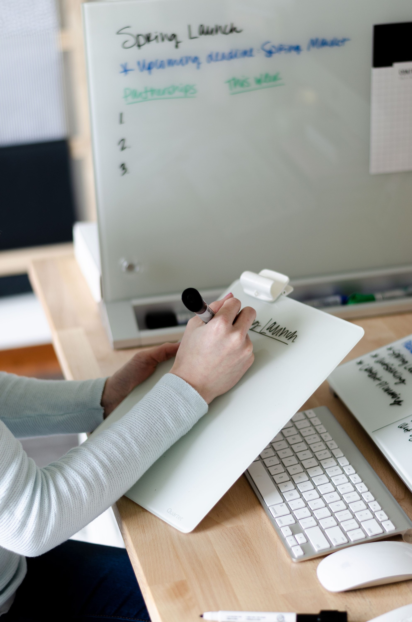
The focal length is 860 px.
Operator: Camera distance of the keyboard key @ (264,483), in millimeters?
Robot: Approx. 1063 millimeters
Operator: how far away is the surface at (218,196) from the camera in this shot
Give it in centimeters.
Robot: Approx. 147.6 centimeters
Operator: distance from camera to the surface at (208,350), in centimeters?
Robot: Approx. 107.9 centimeters
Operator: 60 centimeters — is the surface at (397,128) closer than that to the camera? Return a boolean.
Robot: False
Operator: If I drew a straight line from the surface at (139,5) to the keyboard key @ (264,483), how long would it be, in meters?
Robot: Approx. 0.759 meters
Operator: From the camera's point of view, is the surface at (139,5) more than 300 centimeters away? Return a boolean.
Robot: False
